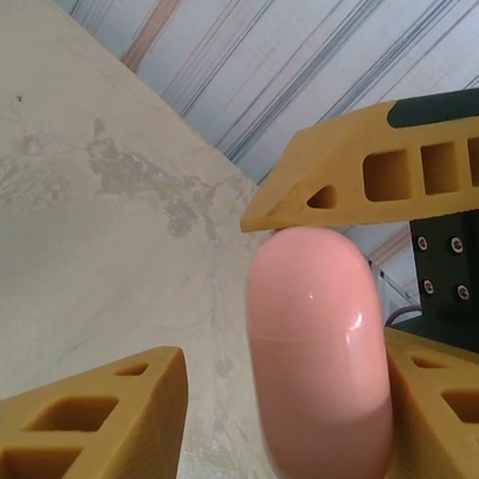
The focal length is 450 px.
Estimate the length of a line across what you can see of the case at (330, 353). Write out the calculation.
True size ≈ 2.1 cm
Edge pixels: (251, 363), (385, 347)
Apparent size = √((385 − 251)² + (363 − 347)²) = 135 px
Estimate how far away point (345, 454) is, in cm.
6.4
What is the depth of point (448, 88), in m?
0.646
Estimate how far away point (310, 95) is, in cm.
69.2
